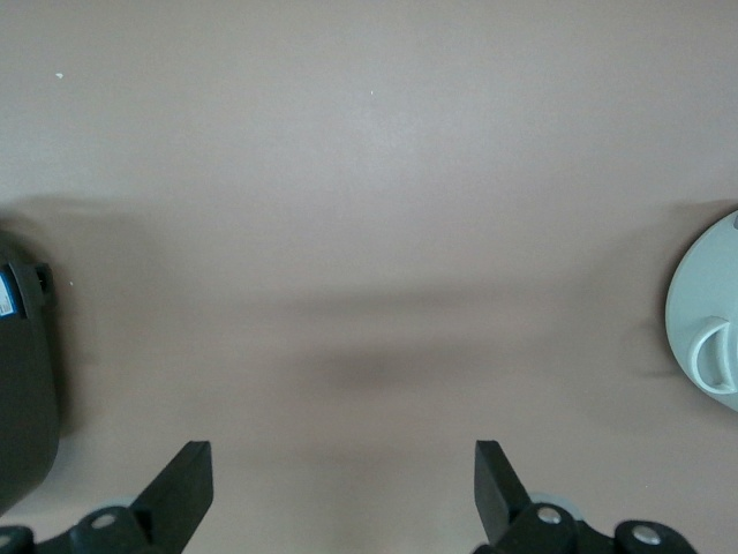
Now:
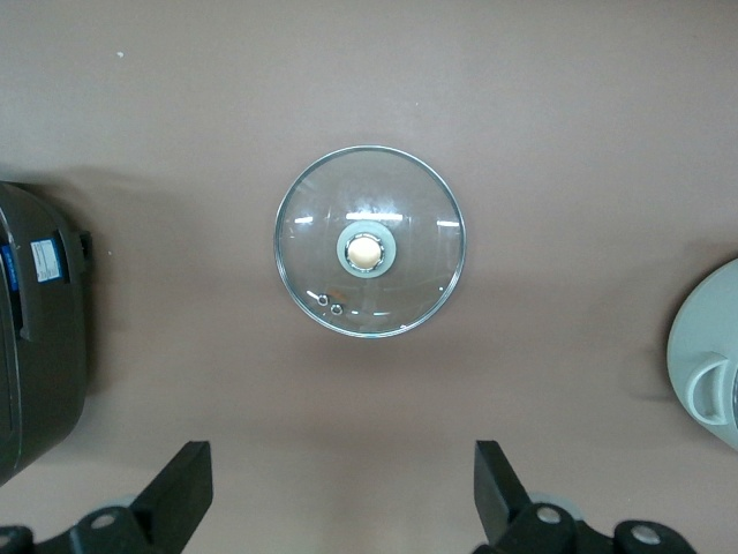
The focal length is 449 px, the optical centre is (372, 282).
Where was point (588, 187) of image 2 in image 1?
[561, 159]
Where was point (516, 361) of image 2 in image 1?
[508, 351]
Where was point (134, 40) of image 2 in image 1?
[72, 59]
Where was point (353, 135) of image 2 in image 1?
[310, 132]
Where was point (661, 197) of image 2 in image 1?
[638, 162]
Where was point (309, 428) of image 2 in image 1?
[300, 446]
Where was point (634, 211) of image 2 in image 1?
[612, 179]
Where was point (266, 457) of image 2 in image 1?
[259, 481]
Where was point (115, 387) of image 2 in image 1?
[92, 424]
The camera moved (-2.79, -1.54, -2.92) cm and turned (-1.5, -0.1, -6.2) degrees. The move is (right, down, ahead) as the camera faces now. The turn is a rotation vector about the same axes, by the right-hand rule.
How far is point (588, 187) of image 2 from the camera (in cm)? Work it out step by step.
Same point in image 1: (561, 159)
Lens distortion: small
With the camera's turn undone = (561, 159) rotated by (1.5, 0.1, 6.2) degrees = (576, 168)
Disparity in y = 168 - 187 = -19 px
Pixels from centre = 168 - 282 = -114 px
Depth = (focal length · move down - pixels from centre · move ahead) / disparity = (449 · (-1.54) - (-114) · (-2.92)) / (-19) = (-691.46 - 332.88) / (-19) = -1024.34 / (-19) = 53.9 cm
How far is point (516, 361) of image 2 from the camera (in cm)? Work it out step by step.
Same point in image 1: (508, 351)
Lens distortion: small
With the camera's turn undone = (508, 351) rotated by (1.5, 0.1, 6.2) degrees = (501, 353)
Disparity in x = 501 - 516 = -15 px
Pixels from centre = 501 - 372 = 129 px
Depth = (focal length · move right - pixels from centre · move ahead) / disparity = (449 · (-2.79) - 129 · (-2.92)) / (-15) = (-1252.71 - (-376.68)) / (-15) = -876.03 / (-15) = 58.4 cm
